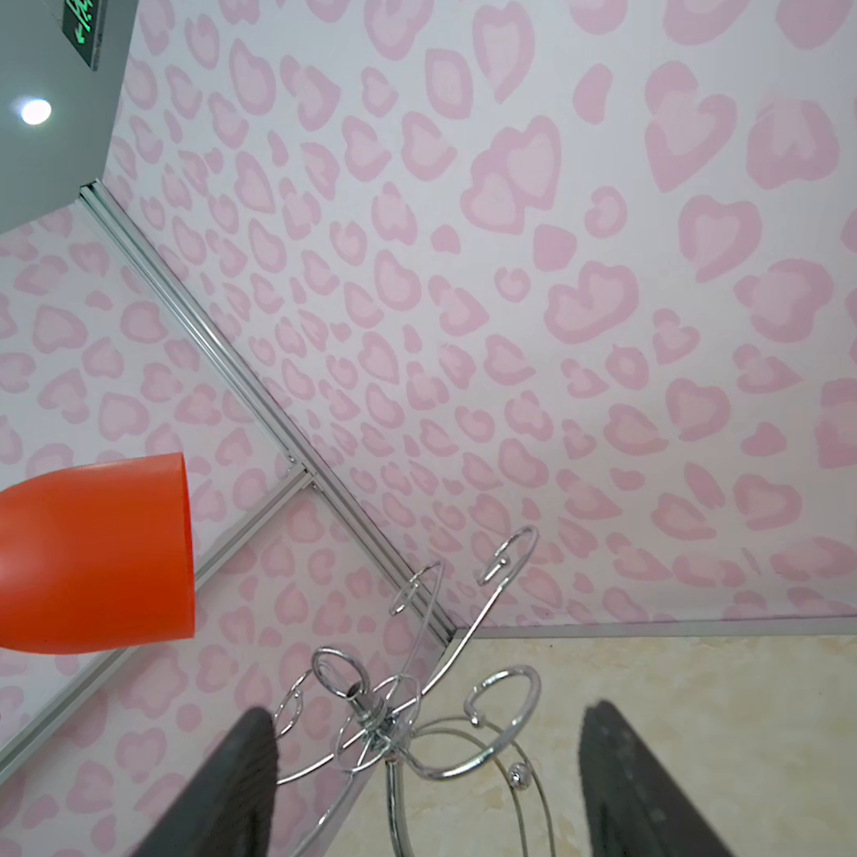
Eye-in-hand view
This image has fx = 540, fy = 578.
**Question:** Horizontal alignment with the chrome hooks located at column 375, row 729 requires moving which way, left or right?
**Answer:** left

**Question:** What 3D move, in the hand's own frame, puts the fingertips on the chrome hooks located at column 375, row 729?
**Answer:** 22 mm to the left / 169 mm down / 123 mm forward

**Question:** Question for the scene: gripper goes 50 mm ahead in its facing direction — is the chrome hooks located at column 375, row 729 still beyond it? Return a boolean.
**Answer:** true

